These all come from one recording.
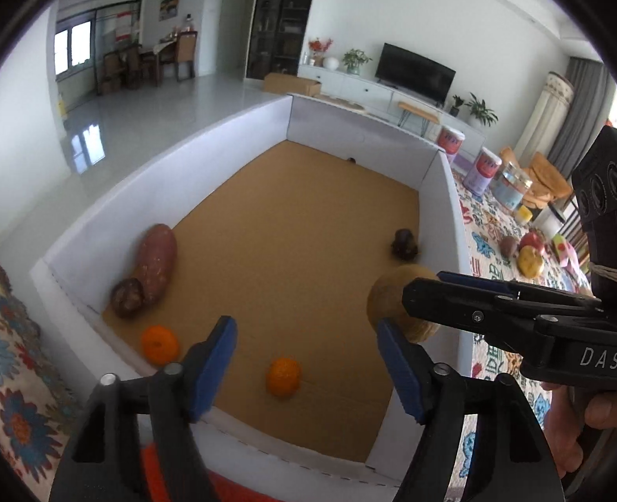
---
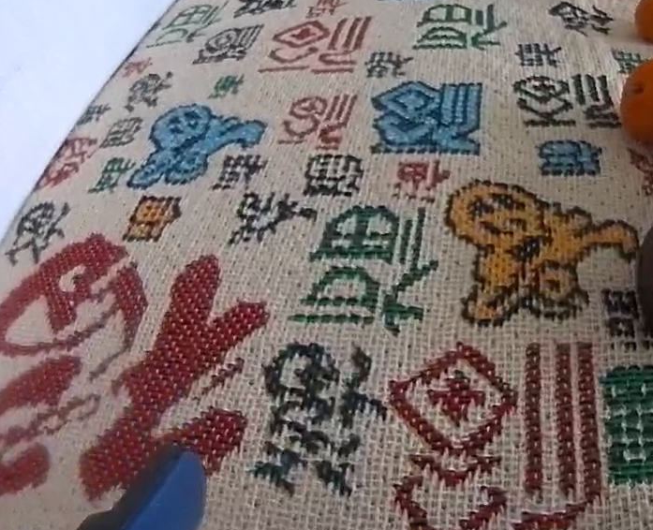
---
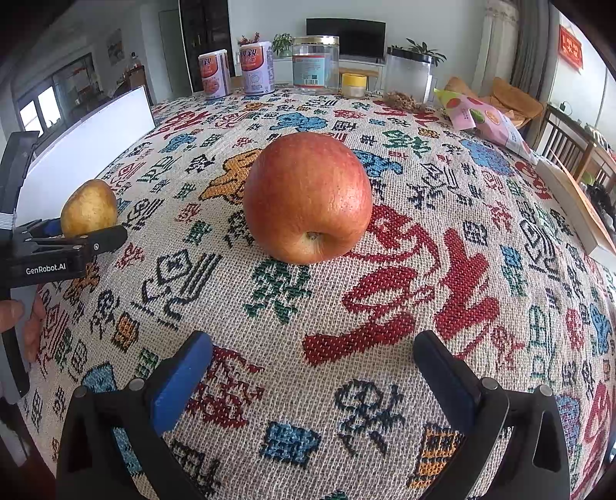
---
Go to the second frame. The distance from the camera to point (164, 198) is 21.7 centimetres.
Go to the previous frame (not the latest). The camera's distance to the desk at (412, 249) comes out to 17.2 centimetres.
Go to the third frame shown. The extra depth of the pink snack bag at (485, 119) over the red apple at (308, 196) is 15.5 centimetres.
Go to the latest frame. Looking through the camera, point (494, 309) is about 11.3 centimetres away.
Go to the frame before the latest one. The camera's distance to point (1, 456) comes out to 15.6 centimetres.
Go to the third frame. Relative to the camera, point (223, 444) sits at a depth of 7.9 centimetres.
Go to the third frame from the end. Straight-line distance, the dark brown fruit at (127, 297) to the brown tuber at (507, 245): 56.8 centimetres.
